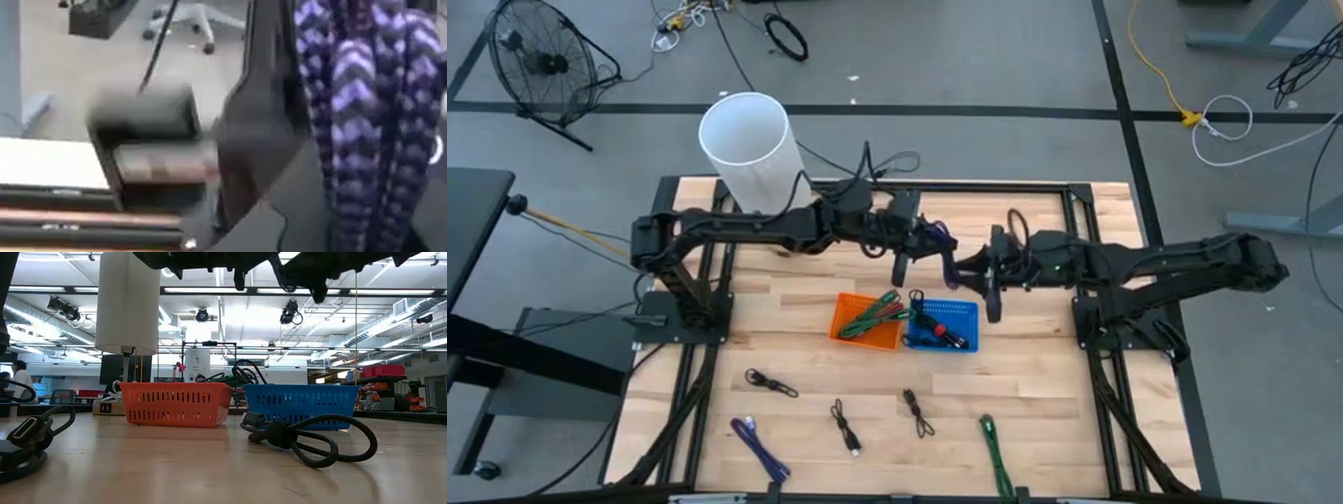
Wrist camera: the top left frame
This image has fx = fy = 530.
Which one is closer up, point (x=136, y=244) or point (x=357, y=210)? point (x=357, y=210)
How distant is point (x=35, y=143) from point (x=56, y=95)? 196.3 cm
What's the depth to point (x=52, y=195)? 59.3 cm
